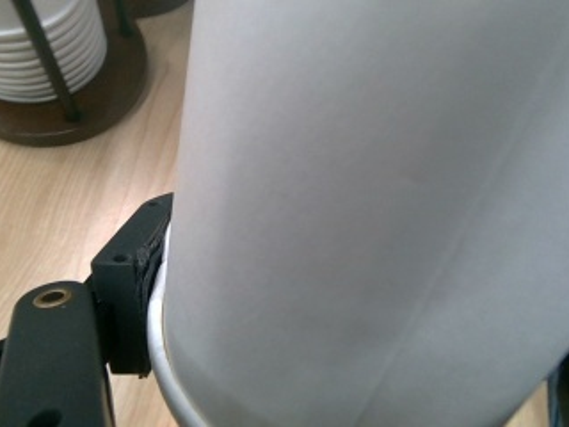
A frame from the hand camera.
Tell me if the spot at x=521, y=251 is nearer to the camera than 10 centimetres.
yes
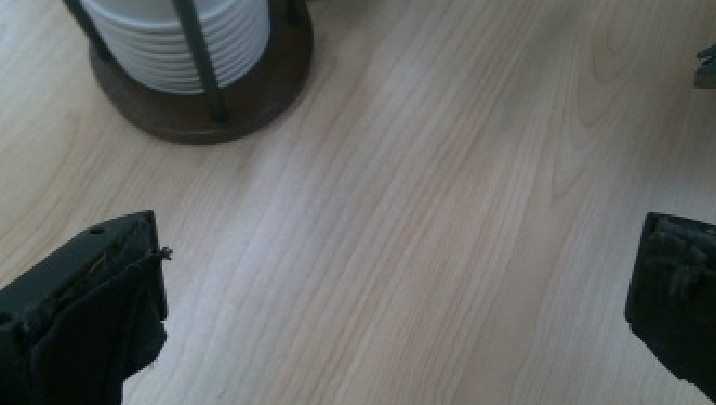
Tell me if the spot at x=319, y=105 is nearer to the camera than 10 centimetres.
no
